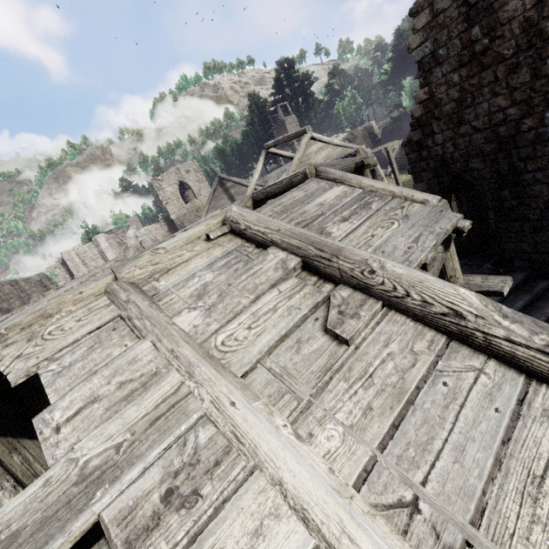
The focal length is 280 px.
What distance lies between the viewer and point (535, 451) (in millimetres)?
1983

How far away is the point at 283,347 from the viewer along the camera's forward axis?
2.90m

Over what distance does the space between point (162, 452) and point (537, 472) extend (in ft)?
8.97

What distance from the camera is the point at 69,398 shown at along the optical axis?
267 centimetres

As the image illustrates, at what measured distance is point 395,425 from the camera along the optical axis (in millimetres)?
2207

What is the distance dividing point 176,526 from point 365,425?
1541mm

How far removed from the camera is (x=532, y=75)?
763 cm

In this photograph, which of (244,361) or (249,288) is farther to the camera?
(249,288)

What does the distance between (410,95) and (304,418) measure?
1647 inches

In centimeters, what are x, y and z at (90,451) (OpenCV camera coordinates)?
(-154, 147, 231)

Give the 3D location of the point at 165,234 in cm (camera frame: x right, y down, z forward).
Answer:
(-1388, -512, 3557)

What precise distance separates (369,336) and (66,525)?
285 centimetres

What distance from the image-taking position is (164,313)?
3.32 m

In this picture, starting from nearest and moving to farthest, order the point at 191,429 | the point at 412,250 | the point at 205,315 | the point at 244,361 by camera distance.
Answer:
the point at 191,429 < the point at 244,361 < the point at 205,315 < the point at 412,250

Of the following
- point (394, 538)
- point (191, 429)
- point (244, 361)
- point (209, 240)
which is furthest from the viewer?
point (209, 240)

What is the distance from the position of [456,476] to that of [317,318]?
5.61 feet

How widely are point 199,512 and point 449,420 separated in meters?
1.99

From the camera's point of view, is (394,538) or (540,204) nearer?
(394,538)

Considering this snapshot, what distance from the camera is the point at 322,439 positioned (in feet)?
7.17

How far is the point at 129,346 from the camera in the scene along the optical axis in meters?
3.09

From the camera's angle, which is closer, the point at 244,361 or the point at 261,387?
the point at 261,387

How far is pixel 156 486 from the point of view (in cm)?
210

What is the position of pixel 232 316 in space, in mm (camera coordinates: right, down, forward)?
(-476, 476, 3177)
